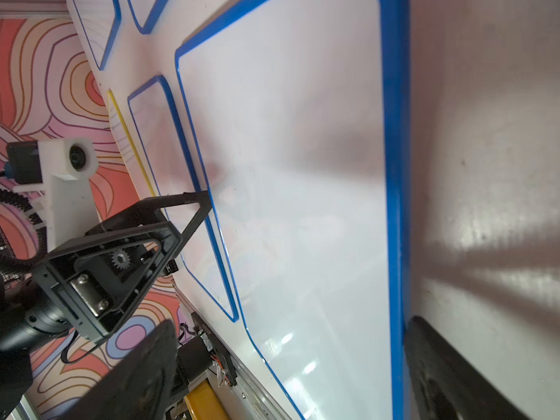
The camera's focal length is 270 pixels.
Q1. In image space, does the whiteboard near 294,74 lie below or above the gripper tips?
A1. Above

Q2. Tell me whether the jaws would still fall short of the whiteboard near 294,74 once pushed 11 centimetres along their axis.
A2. No

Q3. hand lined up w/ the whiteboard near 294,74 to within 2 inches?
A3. No

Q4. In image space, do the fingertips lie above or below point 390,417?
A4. Above

